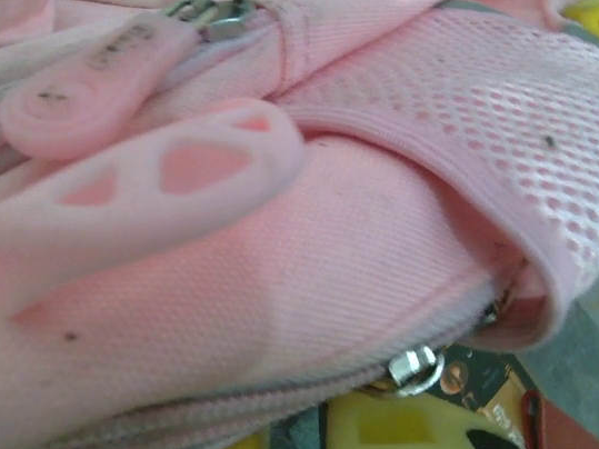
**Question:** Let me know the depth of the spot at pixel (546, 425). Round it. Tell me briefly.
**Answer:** I'd say 30 cm.

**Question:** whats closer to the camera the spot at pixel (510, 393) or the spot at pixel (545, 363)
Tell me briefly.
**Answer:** The closer one is the spot at pixel (510, 393).

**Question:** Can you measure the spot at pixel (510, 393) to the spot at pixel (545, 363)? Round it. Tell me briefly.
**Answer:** About 11 cm, straight-line.

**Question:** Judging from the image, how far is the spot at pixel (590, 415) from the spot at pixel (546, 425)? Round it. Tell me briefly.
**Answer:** Just about 13 cm.

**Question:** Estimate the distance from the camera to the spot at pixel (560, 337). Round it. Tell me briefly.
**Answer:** Maybe 44 cm.

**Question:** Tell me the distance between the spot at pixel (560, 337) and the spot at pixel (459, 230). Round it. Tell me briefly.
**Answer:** 46 cm or so.

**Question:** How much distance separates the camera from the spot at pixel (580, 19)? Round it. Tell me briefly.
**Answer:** About 11 cm.

